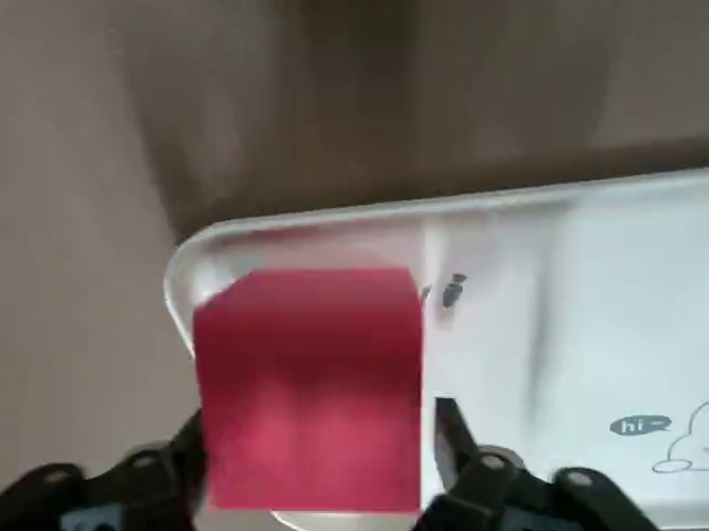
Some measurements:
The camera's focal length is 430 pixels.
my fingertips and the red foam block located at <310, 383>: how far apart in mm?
51mm
